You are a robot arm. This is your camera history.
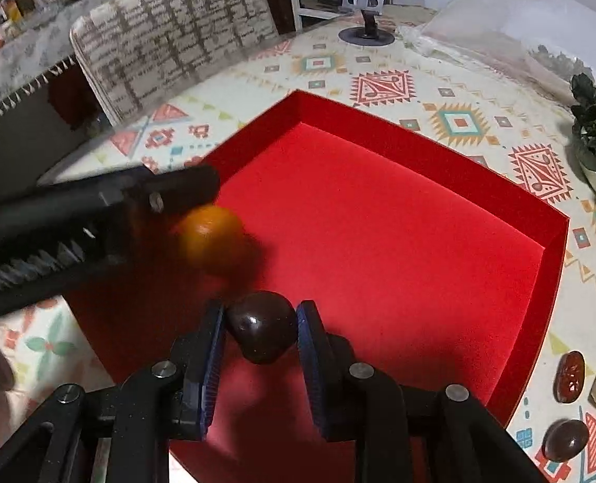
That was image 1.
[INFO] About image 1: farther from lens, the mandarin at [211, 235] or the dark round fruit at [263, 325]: the mandarin
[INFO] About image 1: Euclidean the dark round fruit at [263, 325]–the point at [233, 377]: 65 millimeters
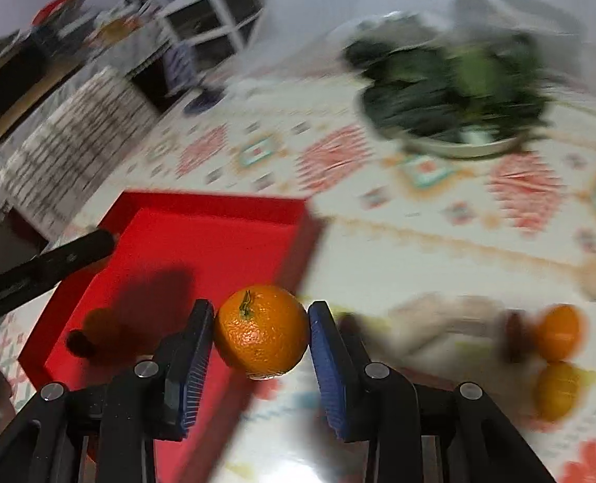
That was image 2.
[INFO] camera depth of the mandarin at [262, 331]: 103 millimeters
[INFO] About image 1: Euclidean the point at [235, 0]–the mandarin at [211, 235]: 587 millimeters
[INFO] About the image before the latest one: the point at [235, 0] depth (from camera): 496 millimeters
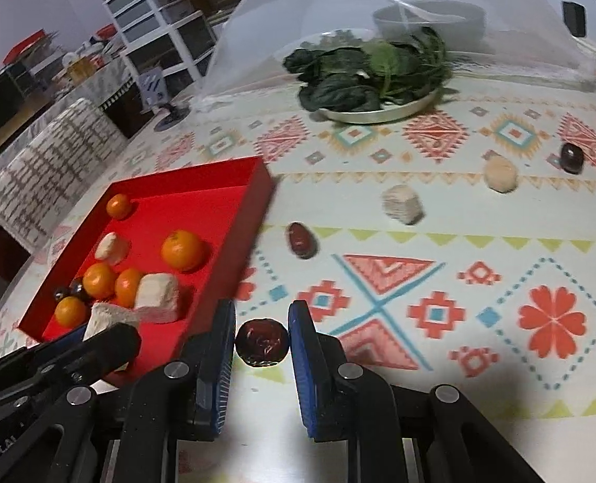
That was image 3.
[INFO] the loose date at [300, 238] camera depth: 242 millimeters
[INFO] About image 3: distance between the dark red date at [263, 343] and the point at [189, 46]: 1545 millimeters
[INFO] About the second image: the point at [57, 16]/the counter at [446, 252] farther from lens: the point at [57, 16]
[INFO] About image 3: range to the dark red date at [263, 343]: 115 millimeters
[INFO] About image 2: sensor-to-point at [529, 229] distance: 192 millimeters
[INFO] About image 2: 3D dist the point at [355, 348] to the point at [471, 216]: 177 millimeters
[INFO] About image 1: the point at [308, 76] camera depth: 326 millimeters
